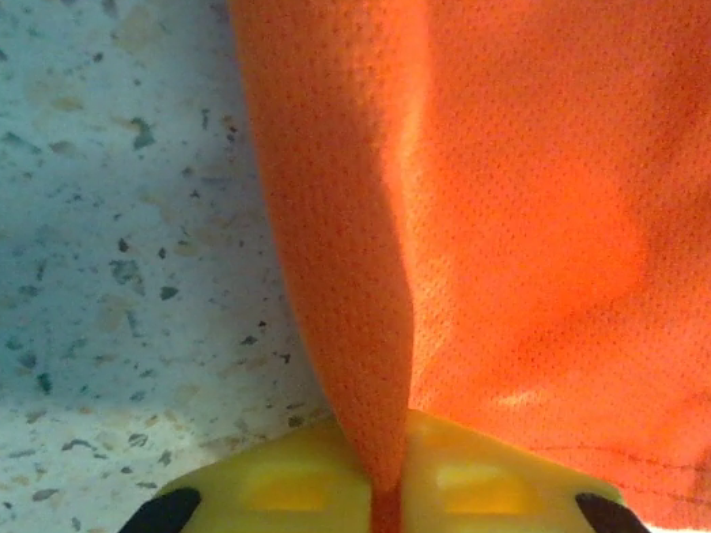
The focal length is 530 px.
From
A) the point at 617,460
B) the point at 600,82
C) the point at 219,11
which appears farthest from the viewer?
the point at 617,460

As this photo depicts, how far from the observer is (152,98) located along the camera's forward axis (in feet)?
0.20

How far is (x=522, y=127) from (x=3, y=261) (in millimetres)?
71

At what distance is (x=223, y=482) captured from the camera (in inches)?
2.66

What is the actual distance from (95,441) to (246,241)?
0.118 ft

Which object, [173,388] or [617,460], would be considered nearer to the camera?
[173,388]

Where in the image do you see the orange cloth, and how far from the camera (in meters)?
[354,259], 0.069 meters

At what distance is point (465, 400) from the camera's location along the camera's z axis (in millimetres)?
98

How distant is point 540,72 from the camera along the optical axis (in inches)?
3.00

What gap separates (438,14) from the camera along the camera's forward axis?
6.7 cm

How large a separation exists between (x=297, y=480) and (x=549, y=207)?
0.06m

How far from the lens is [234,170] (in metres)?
0.07

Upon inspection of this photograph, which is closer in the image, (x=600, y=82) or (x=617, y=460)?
(x=600, y=82)

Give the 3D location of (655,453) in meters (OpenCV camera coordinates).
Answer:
(0.069, 0.043, 0.120)

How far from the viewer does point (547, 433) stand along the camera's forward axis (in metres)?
0.11

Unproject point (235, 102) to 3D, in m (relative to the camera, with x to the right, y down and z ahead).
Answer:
(-0.015, -0.020, 0.065)

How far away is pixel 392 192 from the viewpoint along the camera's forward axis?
0.227ft
